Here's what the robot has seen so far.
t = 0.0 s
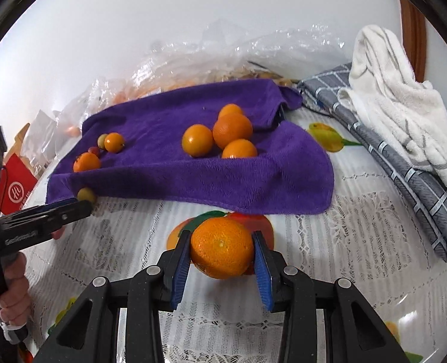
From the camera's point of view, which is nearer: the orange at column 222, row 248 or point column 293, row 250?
The orange at column 222, row 248.
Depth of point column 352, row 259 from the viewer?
9.9 cm.
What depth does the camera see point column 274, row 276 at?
7.0 cm.
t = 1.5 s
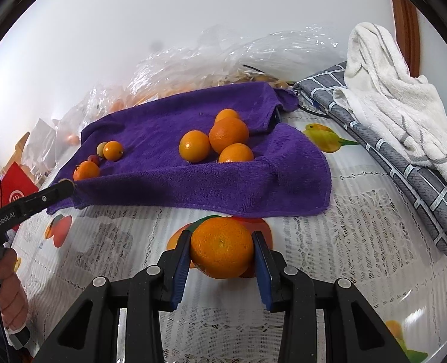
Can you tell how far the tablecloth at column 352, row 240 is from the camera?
10.8 cm.
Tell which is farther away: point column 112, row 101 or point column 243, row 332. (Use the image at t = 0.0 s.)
Point column 112, row 101.
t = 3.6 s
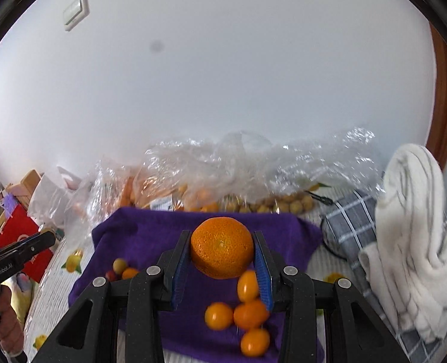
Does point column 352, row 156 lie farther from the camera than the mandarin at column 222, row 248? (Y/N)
Y.
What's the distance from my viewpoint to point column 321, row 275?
20.4 cm.
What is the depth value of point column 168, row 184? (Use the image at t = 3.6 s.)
33.8 cm.
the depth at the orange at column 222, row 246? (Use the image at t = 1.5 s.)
9.6 cm.
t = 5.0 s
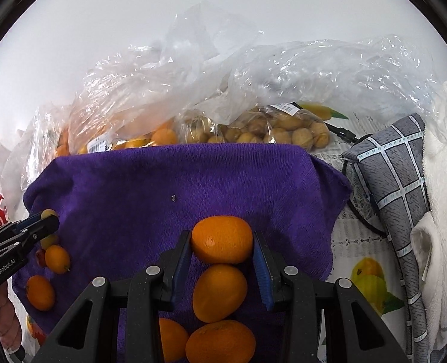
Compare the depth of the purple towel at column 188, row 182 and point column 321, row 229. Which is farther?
The purple towel at column 188, row 182.
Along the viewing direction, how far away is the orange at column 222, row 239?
9.9 cm.
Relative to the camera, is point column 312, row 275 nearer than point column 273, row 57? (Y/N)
Y.
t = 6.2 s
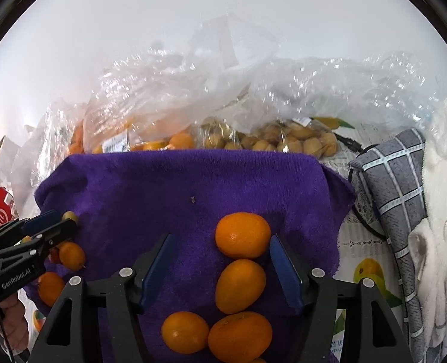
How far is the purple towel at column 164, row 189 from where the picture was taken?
18.6 cm.
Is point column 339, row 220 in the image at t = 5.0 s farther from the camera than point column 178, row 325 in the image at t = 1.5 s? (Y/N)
Y.
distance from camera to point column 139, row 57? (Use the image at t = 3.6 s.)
26.3 cm.
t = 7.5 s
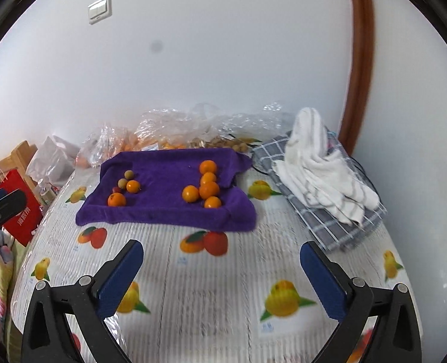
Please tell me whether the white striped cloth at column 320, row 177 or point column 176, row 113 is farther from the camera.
Point column 176, row 113.
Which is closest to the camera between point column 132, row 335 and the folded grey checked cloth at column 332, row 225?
Point column 132, row 335.
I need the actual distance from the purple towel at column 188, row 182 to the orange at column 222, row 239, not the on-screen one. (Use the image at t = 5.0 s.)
8.0 cm.
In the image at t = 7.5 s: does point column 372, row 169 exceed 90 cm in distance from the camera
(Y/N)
N.
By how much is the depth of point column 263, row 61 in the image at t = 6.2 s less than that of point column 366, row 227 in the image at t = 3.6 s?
6.0 cm.
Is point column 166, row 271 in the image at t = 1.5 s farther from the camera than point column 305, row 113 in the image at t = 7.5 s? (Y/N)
N.
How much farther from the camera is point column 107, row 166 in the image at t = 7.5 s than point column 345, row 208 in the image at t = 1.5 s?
29.2 cm.
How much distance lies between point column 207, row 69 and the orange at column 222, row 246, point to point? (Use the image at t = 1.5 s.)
32.2 cm.
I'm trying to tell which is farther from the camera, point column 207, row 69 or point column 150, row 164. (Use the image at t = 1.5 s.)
Point column 207, row 69.
